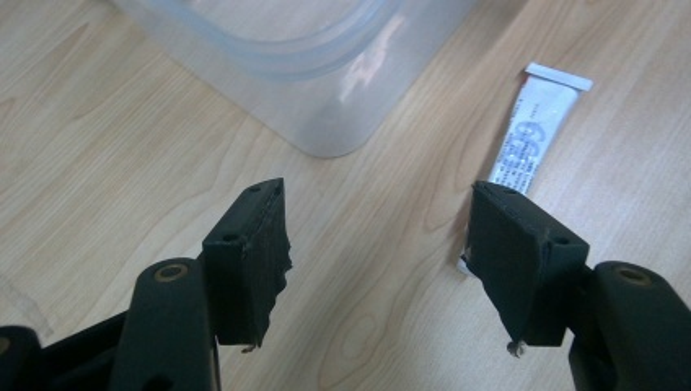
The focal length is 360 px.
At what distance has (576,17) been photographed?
0.215 meters

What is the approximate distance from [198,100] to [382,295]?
169 mm

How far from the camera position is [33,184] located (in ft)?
0.748

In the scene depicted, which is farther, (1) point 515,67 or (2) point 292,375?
(1) point 515,67

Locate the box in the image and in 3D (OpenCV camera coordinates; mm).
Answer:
(326,136), at (-11, -36, 214)

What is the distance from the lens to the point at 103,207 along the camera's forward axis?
0.218 m

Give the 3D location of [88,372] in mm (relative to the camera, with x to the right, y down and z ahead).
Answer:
(-44, 30, 60)

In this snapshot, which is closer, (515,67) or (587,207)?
(587,207)

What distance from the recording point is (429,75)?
217mm

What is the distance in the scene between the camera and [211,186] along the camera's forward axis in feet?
0.703

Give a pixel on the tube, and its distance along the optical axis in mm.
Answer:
[535,136], 186 mm

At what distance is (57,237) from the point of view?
0.711 feet

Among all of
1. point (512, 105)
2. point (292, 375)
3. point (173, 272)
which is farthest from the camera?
point (512, 105)

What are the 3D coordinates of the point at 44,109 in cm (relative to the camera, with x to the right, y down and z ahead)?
(-20.7, -5.9, 24.2)

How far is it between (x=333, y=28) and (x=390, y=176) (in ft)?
0.356

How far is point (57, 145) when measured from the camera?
0.234 metres

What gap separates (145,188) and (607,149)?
270mm

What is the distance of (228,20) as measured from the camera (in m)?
0.243

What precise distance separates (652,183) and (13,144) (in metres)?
0.392
